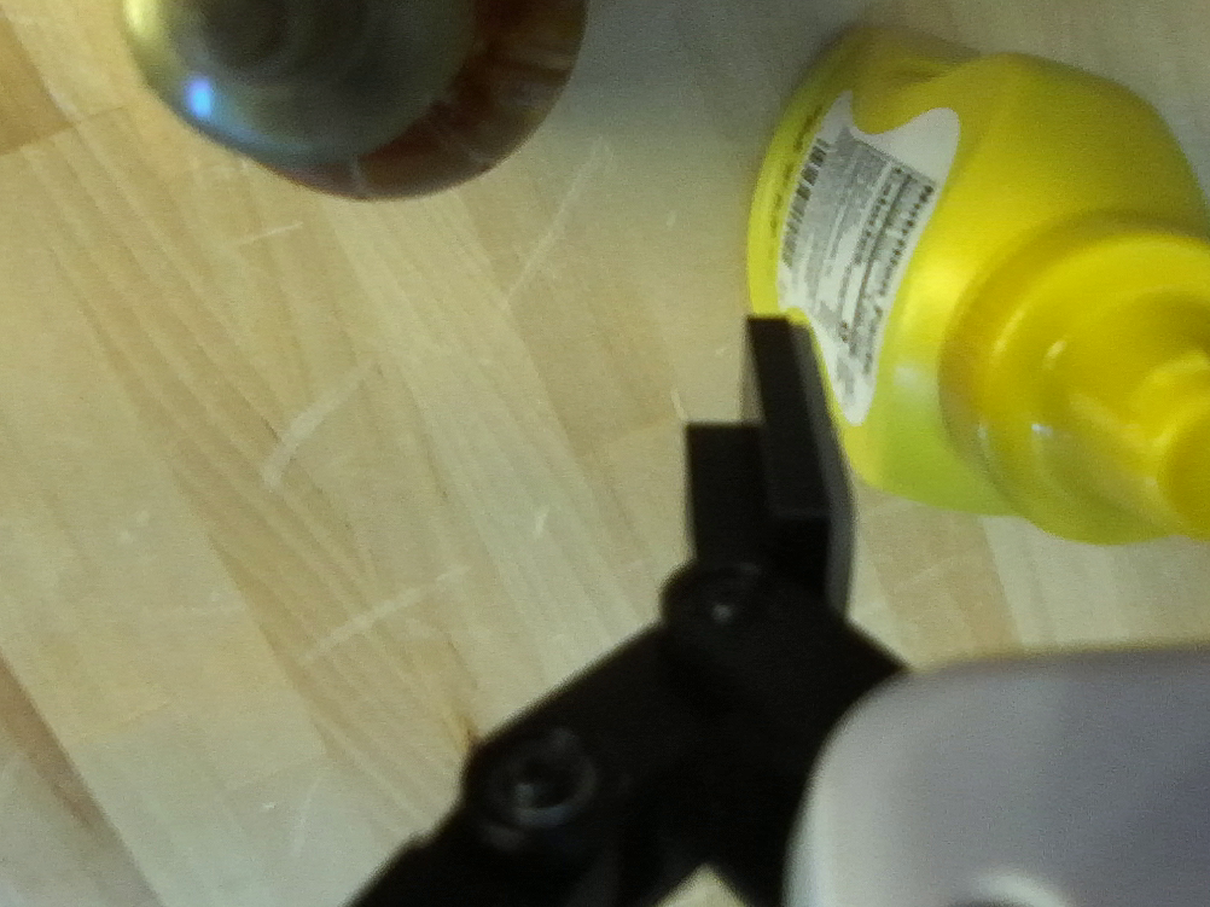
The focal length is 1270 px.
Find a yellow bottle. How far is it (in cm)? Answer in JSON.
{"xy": [1053, 341], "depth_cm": 14.7}
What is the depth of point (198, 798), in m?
0.311
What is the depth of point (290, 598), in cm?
29.8
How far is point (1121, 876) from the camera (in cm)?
7.4
